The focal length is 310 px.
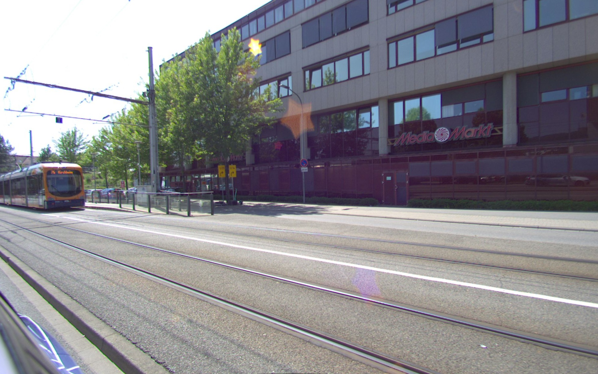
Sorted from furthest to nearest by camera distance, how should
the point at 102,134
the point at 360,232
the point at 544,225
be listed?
1. the point at 102,134
2. the point at 544,225
3. the point at 360,232

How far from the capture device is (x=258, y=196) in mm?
27333

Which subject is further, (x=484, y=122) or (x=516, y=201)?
(x=484, y=122)

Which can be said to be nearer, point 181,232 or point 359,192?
point 181,232

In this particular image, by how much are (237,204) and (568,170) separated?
1954cm

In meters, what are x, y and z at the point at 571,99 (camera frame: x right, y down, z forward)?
(14.17, -4.29, 15.91)

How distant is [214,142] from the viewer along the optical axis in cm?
2099

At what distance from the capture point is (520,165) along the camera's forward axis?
15770 millimetres

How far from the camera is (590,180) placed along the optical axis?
46.6 feet

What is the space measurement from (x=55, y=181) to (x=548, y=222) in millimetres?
27354

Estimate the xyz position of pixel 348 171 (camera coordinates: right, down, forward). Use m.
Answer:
(3.92, -1.04, 22.31)

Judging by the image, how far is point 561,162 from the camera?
14728mm

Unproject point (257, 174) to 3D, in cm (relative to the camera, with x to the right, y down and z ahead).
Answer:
(-342, -103, 2849)

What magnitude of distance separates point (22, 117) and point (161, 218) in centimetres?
887

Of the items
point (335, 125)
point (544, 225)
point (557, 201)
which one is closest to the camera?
point (544, 225)

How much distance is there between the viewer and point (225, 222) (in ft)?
36.9

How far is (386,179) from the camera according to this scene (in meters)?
20.4

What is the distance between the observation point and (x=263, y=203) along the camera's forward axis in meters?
25.9

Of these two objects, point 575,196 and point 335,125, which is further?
point 335,125

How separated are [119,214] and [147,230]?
8.64 meters

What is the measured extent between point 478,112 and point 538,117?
9.51 ft

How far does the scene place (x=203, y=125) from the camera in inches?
853

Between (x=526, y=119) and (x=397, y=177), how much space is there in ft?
24.4
